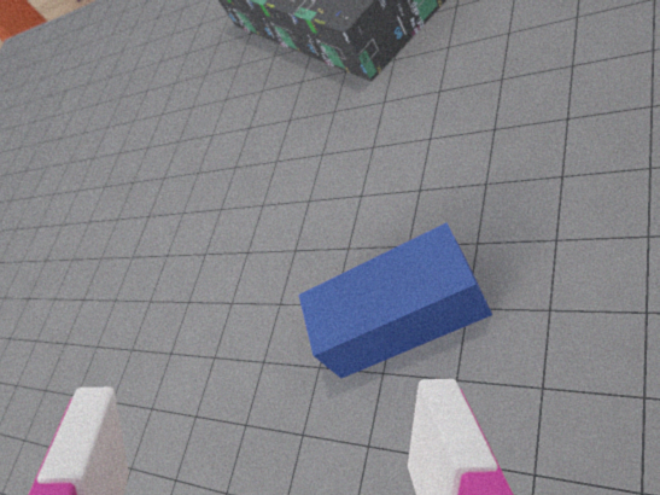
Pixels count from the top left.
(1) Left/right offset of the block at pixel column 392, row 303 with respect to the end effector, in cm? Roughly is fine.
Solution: Right: 6 centimeters.
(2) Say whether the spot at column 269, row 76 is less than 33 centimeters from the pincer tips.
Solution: No.
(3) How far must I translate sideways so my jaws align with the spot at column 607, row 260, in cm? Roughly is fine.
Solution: Right: 16 centimeters.
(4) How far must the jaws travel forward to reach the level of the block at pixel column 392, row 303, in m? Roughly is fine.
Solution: 0.15 meters.
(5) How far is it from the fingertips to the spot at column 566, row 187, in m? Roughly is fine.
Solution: 0.25 meters.
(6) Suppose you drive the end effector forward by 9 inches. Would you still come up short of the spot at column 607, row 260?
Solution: No.
